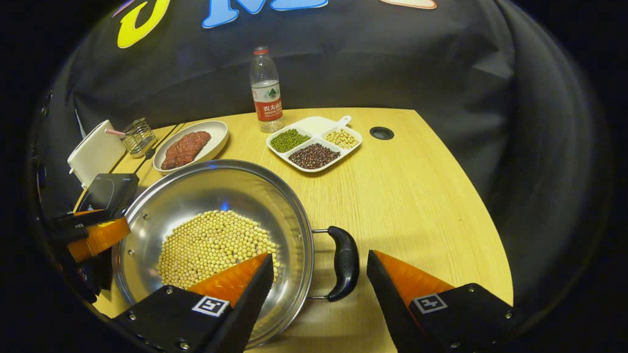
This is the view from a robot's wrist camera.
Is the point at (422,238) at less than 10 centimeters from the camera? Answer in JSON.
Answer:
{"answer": false}
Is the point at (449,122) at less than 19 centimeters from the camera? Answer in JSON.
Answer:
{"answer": false}
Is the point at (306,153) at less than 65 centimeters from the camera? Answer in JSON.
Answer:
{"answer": true}
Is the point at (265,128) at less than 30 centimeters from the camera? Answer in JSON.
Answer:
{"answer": false}
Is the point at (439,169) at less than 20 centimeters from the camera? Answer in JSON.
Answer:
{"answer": false}
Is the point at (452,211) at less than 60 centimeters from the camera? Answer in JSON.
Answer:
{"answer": true}
